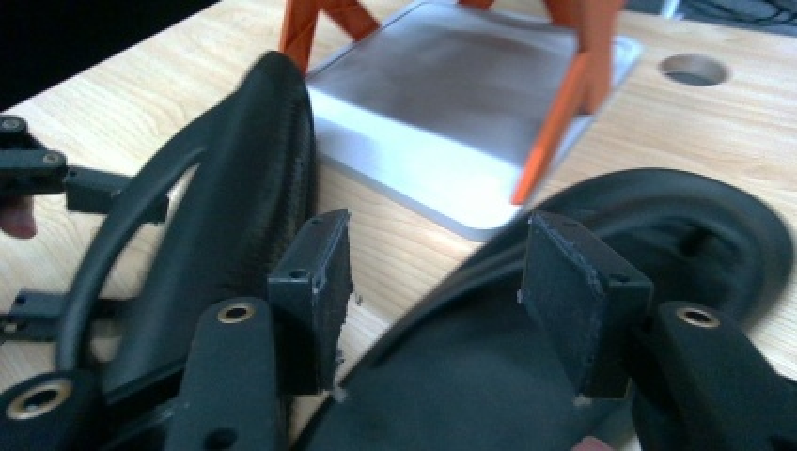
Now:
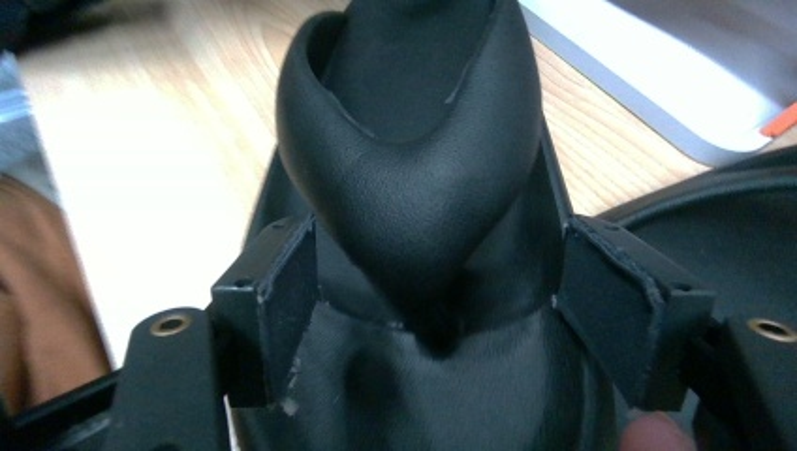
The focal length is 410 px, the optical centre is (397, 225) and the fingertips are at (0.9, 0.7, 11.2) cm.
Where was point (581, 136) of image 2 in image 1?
[380, 253]
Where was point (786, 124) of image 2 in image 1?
[528, 187]
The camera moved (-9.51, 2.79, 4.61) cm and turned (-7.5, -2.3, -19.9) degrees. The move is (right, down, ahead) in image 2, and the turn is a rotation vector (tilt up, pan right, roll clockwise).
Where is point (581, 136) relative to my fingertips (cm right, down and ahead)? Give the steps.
Match in image 1: (380, 253)
Lens distortion: small
Corrected for the turn = (380, 253) rotated by (7.5, 2.3, 19.9) degrees = (397, 196)
Disparity in x = 397 - 581 = -184 px
Pixels from centre = 397 - 397 = 0 px
Depth = (focal length * move right - pixels from centre * move ahead) / disparity = (410 * (-9.51) - 0 * 4.61) / (-184) = (-3899.1 - 0) / (-184) = -3899.1 / (-184) = 21.2 cm
Right of the camera = (x - centre x) * depth / focal length = (581 - 397) * 21.2 / 410 = 9.5 cm
Down from the camera = (y - centre y) * depth / focal length = (136 - 225) * 21.2 / 410 = -4.6 cm
From the fingertips = (right, down, depth) - fingertips = (9.5, -4.6, 21.2) - (0.9, 0.7, 11.2) = (8.6, -5.3, 10.0) cm
Would closing now pinch that exact spot? no
